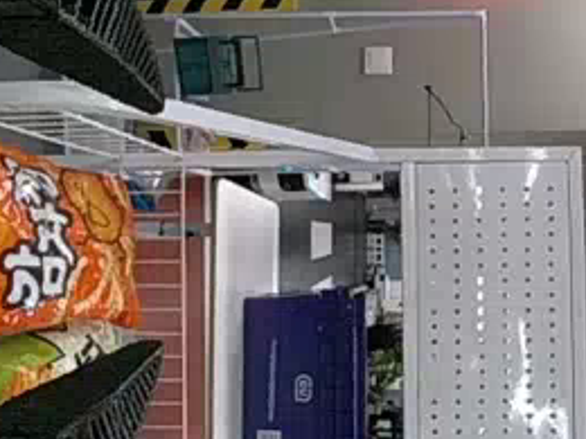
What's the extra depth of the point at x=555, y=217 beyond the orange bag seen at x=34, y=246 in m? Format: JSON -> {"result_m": 0.07}
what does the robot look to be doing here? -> handling snack bags at a store-style rack
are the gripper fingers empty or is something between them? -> Bright snack packaging is between the two black fingers.
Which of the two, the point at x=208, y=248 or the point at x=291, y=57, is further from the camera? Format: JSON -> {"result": "point at x=291, y=57"}
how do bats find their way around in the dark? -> Many of them use echolocation, making calls and listening for the echoes.
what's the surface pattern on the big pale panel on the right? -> rows of small round holes
